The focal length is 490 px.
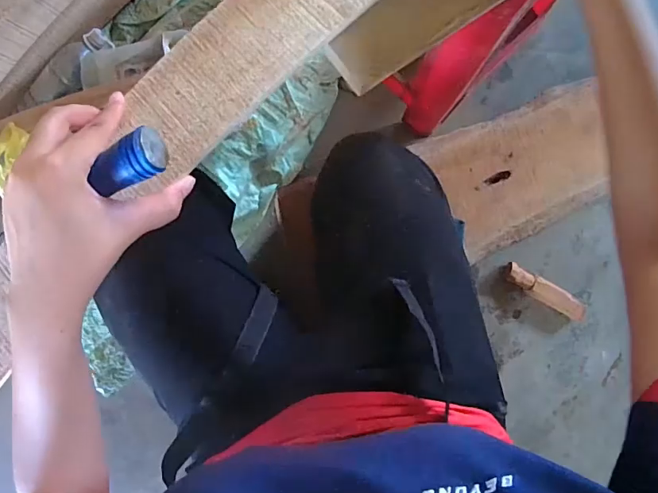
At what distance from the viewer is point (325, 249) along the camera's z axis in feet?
2.084

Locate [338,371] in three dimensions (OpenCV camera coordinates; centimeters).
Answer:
(1.0, 12.6, 48.5)

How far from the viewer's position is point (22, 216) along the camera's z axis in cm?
23.4

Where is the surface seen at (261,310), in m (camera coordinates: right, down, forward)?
(-0.073, 0.070, 0.524)

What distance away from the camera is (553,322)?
81.8 centimetres

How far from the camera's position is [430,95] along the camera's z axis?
633mm

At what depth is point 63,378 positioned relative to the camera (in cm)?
26.6

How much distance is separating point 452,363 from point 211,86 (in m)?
0.354

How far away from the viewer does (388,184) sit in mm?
600

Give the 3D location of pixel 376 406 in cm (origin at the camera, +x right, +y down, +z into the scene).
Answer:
(4.6, 15.0, 44.0)

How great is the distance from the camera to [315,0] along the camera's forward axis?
0.952ft

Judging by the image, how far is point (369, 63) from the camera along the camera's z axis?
0.314 m

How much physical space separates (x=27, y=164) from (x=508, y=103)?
80.5cm

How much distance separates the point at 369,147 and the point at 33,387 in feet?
1.627

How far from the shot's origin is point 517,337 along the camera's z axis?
2.702 feet
